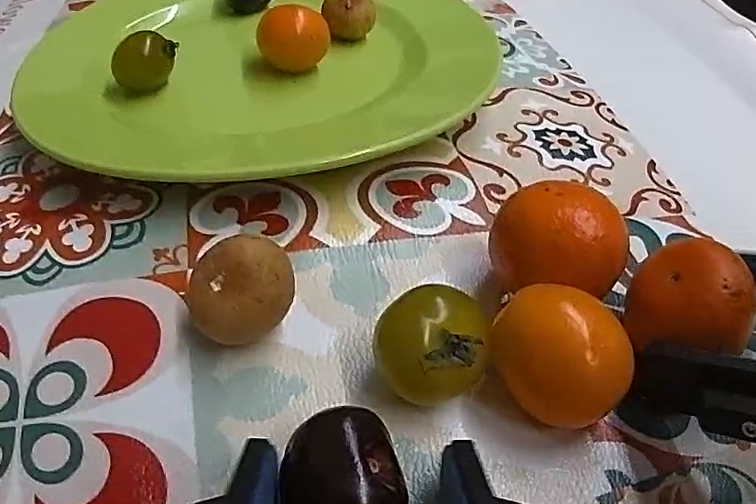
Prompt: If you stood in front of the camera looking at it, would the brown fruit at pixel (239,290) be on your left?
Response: no

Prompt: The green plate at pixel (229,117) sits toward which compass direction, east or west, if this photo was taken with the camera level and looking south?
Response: east

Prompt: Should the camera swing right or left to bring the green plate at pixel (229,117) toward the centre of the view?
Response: left

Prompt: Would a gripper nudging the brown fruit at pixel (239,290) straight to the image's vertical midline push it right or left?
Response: right

